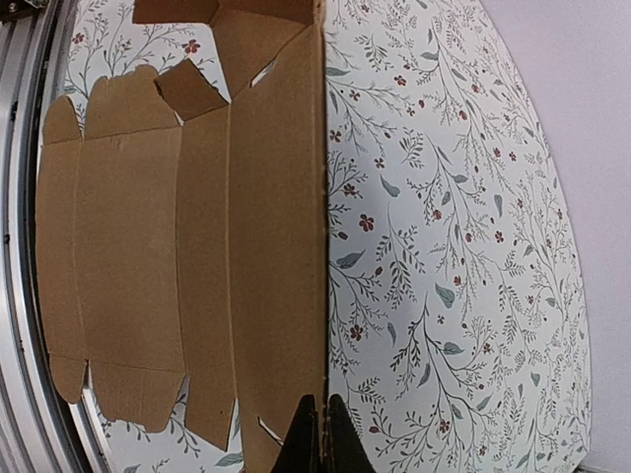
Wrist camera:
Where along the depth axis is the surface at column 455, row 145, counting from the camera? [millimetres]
393 mm
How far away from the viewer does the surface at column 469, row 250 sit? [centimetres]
36.8 cm
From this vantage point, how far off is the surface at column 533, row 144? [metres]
0.474 m
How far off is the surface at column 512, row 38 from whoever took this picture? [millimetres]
507 mm
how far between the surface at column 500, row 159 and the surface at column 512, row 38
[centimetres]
31.2 cm
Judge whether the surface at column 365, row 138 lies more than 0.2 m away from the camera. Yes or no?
yes
